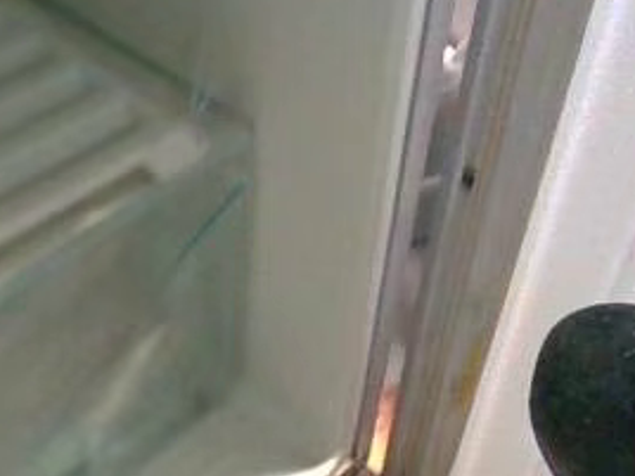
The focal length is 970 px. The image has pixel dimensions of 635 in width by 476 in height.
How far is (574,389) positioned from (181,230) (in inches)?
16.91

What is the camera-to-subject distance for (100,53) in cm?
51.1

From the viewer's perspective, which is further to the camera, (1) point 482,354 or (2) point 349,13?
(1) point 482,354

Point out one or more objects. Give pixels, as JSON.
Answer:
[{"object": "clear crisper drawer", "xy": [60, 346]}]

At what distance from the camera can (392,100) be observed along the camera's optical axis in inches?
17.43

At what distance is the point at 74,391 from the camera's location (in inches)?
20.73

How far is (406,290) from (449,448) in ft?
0.401

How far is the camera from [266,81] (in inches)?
19.08

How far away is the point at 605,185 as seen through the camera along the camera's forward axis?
388 millimetres

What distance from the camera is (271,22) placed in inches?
18.09

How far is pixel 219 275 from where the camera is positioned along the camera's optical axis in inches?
22.86

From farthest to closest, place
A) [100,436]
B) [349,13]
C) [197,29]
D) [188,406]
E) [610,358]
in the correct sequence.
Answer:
[188,406] > [100,436] > [197,29] > [349,13] > [610,358]

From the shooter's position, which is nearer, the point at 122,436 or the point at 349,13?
the point at 349,13

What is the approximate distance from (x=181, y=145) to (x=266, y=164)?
59 millimetres

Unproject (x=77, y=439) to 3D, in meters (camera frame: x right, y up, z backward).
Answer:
(-0.142, -0.120, -0.557)

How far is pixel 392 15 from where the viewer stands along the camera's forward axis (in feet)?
1.362

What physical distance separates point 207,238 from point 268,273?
0.179 ft

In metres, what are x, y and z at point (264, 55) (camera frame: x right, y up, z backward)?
(-0.027, 0.087, -0.475)
